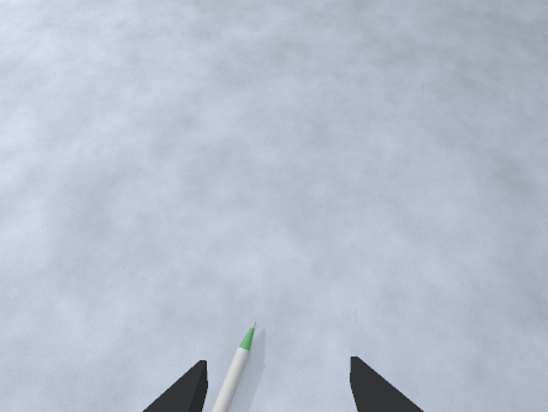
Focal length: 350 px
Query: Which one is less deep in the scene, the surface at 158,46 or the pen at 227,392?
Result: pen at 227,392
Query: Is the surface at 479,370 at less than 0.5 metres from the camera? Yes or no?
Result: Yes
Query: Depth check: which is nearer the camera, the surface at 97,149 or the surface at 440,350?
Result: surface at 440,350
